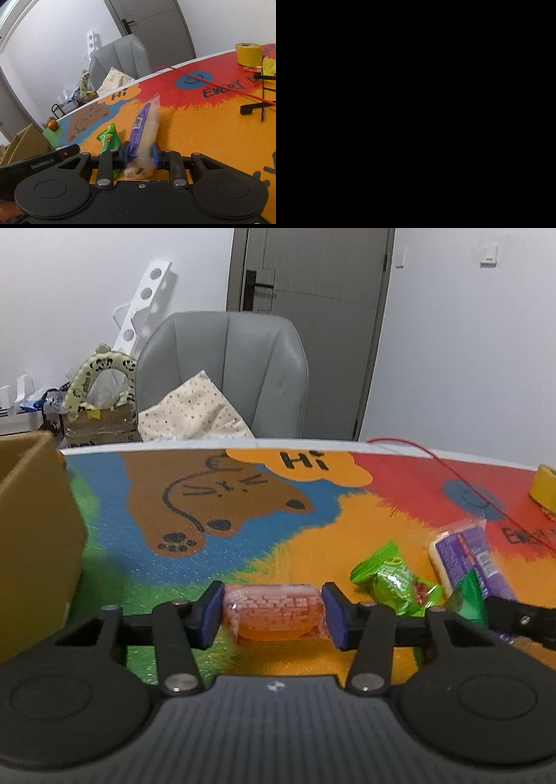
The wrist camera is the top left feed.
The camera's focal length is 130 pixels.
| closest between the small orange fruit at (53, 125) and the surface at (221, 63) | The surface at (221, 63). |
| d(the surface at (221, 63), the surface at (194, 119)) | 0.231 meters. |
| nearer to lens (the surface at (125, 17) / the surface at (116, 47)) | The surface at (116, 47). |
